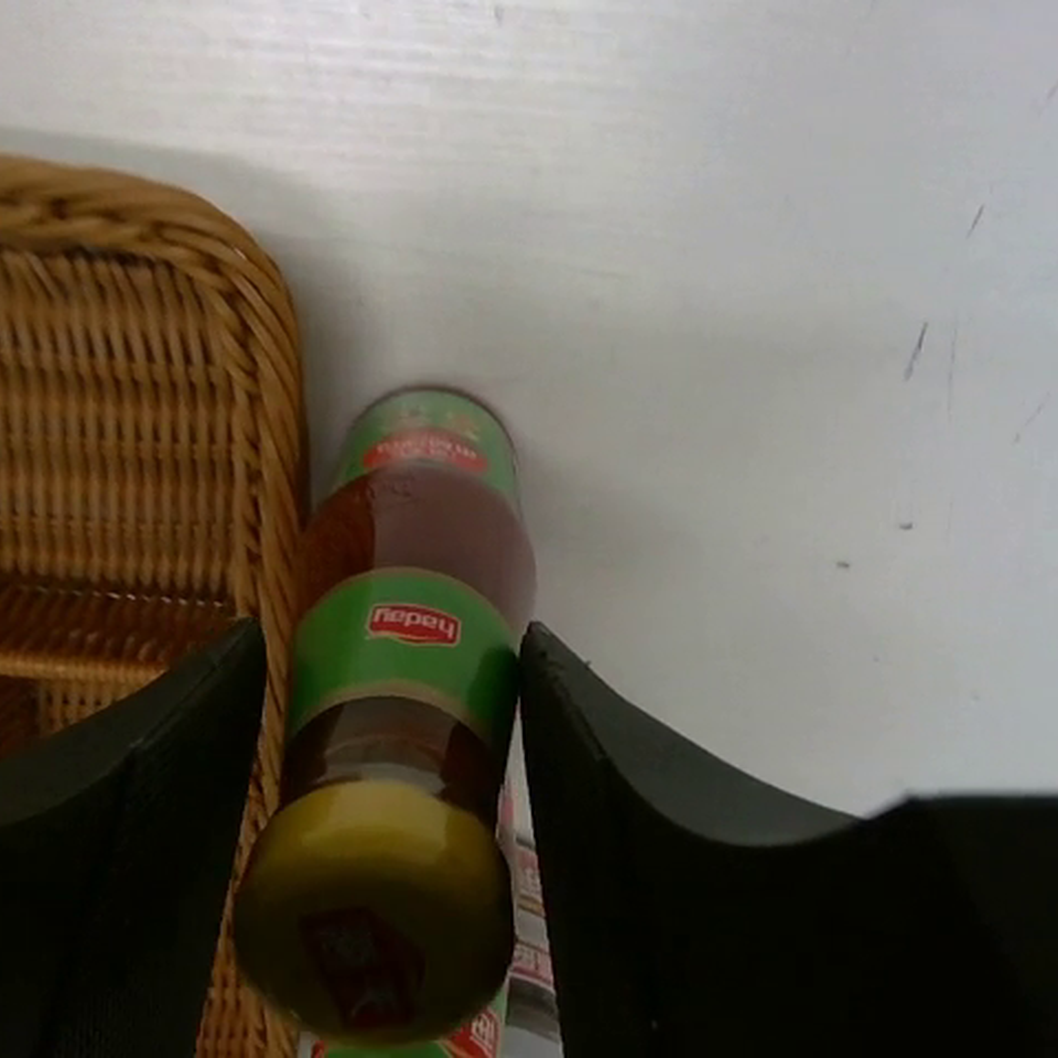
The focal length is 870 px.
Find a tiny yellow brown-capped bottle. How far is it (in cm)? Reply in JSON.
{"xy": [373, 904], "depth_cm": 10.0}
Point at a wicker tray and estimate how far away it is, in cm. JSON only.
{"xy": [12, 397], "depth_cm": 26.2}
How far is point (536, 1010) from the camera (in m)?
0.258
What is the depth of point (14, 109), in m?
0.236
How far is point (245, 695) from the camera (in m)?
0.136
